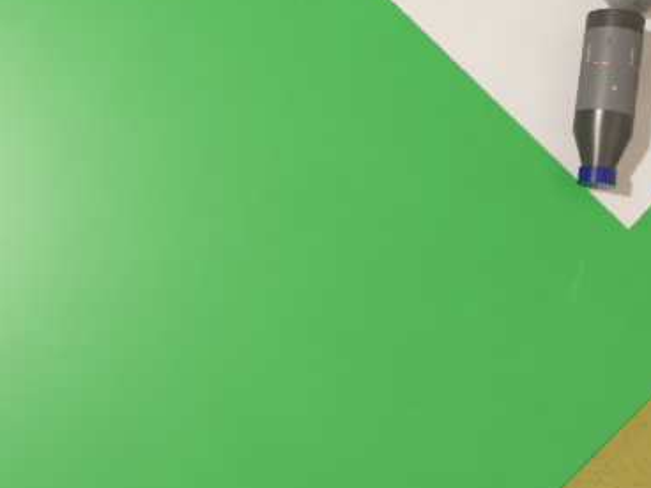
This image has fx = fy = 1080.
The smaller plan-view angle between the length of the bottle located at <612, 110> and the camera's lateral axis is 81°.
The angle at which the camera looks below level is 85°.
